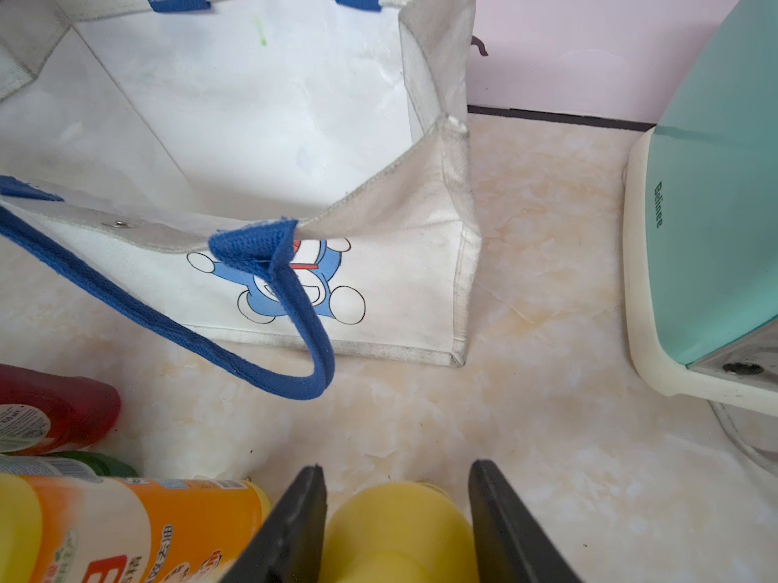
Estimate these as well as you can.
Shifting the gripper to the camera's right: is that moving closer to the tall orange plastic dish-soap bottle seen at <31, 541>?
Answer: no
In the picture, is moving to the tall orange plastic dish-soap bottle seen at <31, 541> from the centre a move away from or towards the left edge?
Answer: towards
